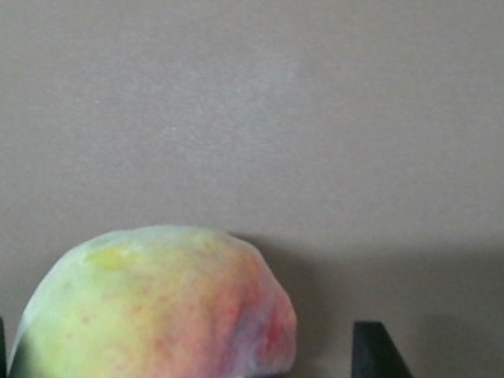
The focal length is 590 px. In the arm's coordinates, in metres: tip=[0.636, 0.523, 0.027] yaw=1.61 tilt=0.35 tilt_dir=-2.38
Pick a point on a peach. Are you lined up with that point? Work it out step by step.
Peach: at (154, 354)
Where the gripper would land: (185, 334)
Offset right in the picture ≈ 0.003 m
Offset up in the picture ≈ 0.003 m
Picture right, in the arm's axes = (cos(yaw), sin(yaw)) = (cos(1.61), sin(1.61)) = (-0.039, 0.999)
Picture up, in the arm's axes = (-sin(yaw), cos(yaw)) = (-0.999, -0.039)
Move = offset right · picture right + offset up · picture up = 0.003 · (-0.039, 0.999) + 0.003 · (-0.999, -0.039) = (-0.003, 0.003) m
Target = tip + move = (0.636, 0.523) + (-0.003, 0.003) = (0.633, 0.526) m
Distance to move = √((-0.003)² + 0.003²) = 0.004 m
Lined up (within 0.02 m)? 0.004 < 0.02, so yes
